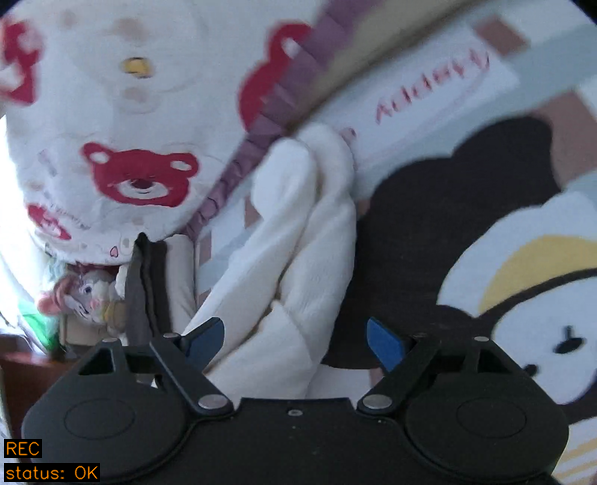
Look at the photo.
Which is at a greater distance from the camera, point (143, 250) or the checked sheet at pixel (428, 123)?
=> point (143, 250)
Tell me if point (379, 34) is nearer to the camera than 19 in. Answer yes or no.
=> yes
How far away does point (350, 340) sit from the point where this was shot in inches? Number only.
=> 9.6
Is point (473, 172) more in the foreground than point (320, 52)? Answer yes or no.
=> yes
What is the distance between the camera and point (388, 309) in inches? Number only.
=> 8.8
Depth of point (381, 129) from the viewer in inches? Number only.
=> 10.2
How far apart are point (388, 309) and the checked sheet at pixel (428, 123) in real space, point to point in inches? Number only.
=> 6.8
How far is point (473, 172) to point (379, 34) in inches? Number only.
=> 8.4
